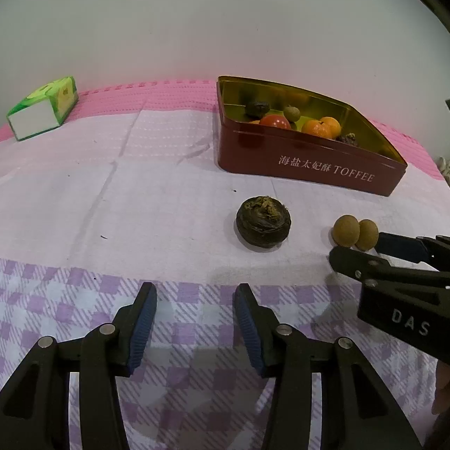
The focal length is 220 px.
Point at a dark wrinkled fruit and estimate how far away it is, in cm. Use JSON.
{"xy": [263, 222], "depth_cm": 13.1}
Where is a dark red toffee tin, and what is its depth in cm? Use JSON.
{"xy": [308, 163], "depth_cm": 17.1}
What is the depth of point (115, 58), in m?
0.312
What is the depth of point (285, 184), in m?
0.184
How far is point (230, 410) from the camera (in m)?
0.085
